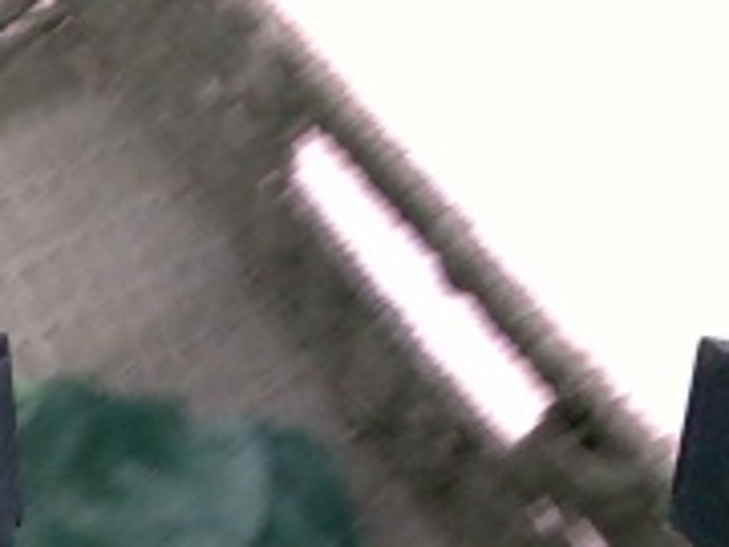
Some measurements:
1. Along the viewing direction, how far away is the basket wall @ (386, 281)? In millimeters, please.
205 millimeters
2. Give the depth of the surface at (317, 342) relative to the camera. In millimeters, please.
253 millimeters
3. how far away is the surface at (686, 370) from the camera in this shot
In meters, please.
0.283 meters
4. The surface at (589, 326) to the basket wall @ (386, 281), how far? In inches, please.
4.2 inches
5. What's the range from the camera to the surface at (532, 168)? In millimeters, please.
320 millimeters
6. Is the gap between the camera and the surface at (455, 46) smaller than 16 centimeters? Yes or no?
No
